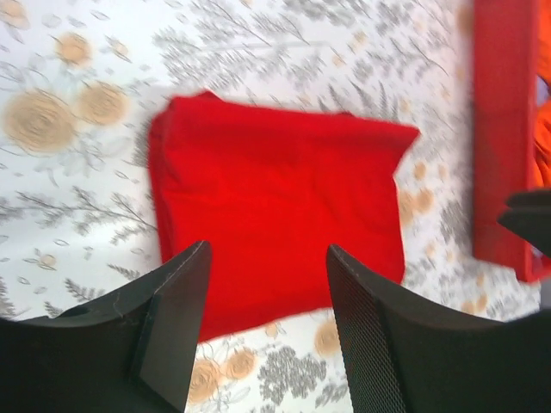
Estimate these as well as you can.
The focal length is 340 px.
I need the approach-axis distance from the fingertips to the red cloth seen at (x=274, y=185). Measure in inches. No need to be exact. Reply in plain English.
Around 5 inches forward.
